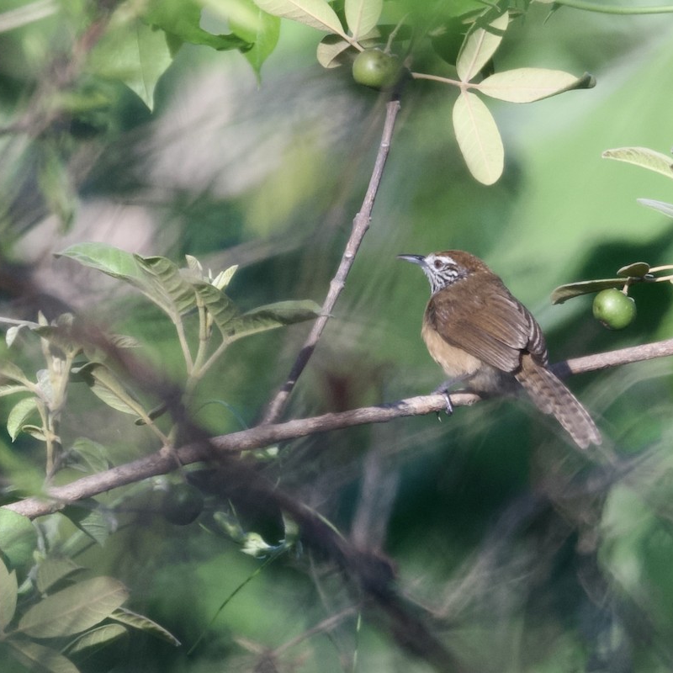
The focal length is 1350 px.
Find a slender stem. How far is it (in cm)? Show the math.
Pixel: (342, 266)
Edges: (275, 420), (400, 99)
Size in the image = sqrt((400 - 275)^2 + (420 - 99)^2) = 344 px
Actual size ≈ 15.0 cm
Depth = focal length * actual size / size in the image = 1350 * 15.0 / 344 = 58.9 cm
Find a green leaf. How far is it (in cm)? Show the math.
Pixel: (530, 84)
Edges: (479, 87), (591, 80)
Size in the image = sqrt((591 - 479)^2 + (87 - 80)^2) = 112 px
Actual size ≈ 5.1 cm
Depth = focal length * actual size / size in the image = 1350 * 5.1 / 112 = 61.5 cm
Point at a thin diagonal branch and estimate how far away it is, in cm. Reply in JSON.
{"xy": [435, 404], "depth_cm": 61.8}
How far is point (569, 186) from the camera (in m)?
0.682
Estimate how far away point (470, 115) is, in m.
0.614
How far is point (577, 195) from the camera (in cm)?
68.0
